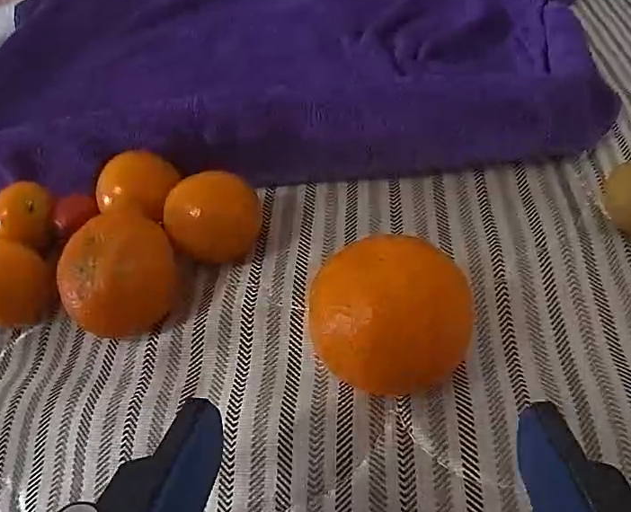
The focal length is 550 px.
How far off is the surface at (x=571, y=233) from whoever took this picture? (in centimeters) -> Around 17.3 cm.
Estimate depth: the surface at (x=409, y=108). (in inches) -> 7.3 in from the camera.
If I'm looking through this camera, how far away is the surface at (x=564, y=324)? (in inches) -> 6.0 in.
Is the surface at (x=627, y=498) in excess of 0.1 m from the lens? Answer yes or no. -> no
